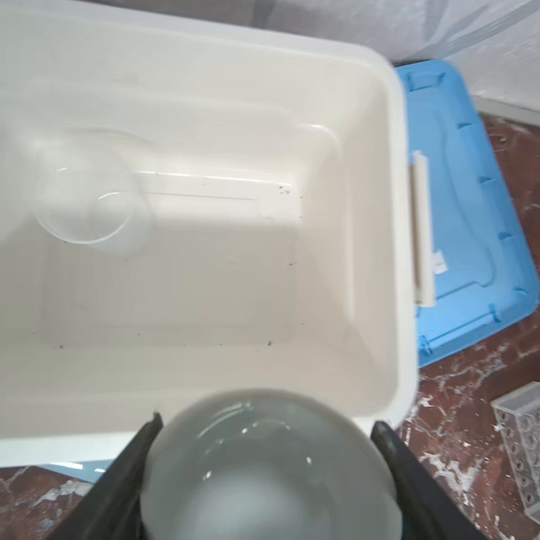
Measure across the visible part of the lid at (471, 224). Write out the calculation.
Real size ≈ 32.7 cm
Endpoints: (460, 76), (480, 340)
Apparent size = √((480 - 460)² + (340 - 76)²) = 265 px
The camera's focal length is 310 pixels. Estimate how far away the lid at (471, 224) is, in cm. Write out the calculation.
Depth = focal length × real size / apparent size = 310 × 32.7 / 265 = 38.3 cm
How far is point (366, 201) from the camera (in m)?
0.232
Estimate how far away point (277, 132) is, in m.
0.278
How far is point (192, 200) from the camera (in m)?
0.348
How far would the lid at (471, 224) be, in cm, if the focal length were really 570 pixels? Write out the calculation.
Depth = focal length × real size / apparent size = 570 × 32.7 / 265 = 70.3 cm
